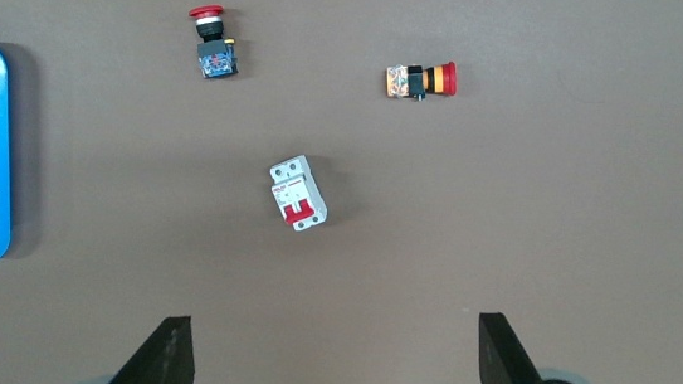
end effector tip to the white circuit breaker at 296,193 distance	36 centimetres
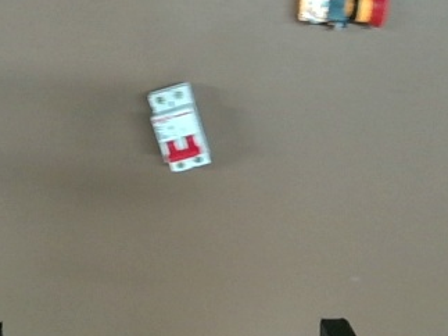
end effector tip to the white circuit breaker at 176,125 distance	32 centimetres
